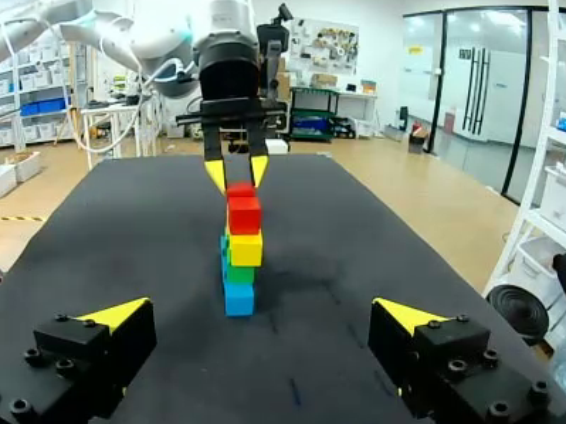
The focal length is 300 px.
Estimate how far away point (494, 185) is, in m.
2.995
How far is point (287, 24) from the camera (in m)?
4.043
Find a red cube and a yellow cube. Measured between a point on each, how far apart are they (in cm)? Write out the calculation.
Red cube: at (243, 207), depth ≈ 29.7 cm
Yellow cube: at (246, 247), depth ≈ 29.4 cm
Difference across the image ≈ 4.0 cm
Depth difference = 29.7 - 29.4 = 0.3 cm
Total distance = sqrt(difference across the image^2 + depth difference^2) = sqrt(4.0^2 + 0.3^2) = 4.0 cm
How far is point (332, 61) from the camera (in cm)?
439.9
